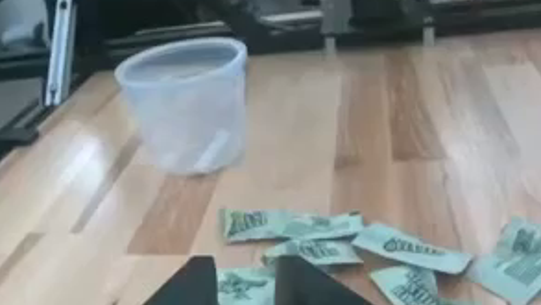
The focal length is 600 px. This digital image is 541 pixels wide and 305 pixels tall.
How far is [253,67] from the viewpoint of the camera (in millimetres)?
702

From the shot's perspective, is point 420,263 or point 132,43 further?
point 132,43

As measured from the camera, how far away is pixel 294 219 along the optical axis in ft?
1.320

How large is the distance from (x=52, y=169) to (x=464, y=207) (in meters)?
0.346

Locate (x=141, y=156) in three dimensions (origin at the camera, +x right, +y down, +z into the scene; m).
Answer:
(-0.117, 0.003, 0.528)

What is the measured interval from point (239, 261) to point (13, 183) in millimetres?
253

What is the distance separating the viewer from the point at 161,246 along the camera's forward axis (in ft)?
1.296

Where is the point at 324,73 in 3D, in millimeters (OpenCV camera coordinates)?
(54, -84, 657)

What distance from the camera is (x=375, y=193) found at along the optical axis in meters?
0.427

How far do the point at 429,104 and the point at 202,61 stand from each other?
202 mm

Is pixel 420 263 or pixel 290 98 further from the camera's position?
pixel 290 98

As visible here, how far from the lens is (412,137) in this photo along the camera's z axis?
49.5 cm

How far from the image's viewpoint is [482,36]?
68.9cm

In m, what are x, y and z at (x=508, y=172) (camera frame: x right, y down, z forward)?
(0.160, 0.014, 0.432)

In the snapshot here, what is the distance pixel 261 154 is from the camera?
50.4 centimetres

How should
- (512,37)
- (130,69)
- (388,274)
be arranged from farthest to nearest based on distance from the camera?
(512,37)
(130,69)
(388,274)

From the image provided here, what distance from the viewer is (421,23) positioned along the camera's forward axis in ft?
2.289

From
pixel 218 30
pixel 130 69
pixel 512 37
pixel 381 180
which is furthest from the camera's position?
pixel 218 30

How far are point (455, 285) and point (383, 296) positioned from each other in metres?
0.039

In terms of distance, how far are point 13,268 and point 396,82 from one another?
0.392 metres

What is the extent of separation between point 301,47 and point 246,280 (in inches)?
17.08

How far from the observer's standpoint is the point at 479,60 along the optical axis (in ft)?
2.064
